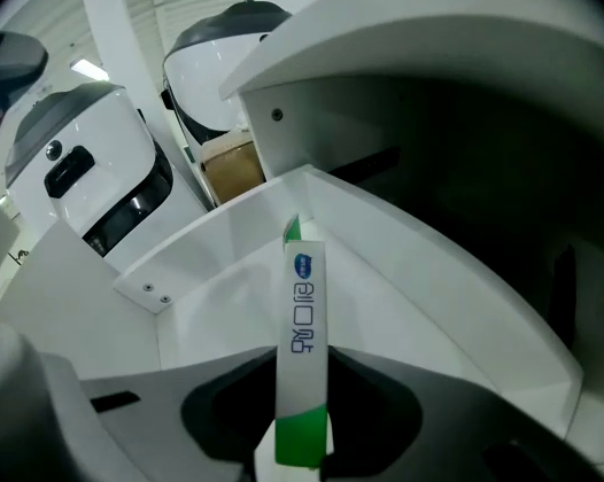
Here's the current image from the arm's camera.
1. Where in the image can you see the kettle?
The camera can't see the kettle from here.
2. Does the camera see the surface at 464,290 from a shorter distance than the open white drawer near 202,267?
yes
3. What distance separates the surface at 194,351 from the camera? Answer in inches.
About 6.6 in from the camera.
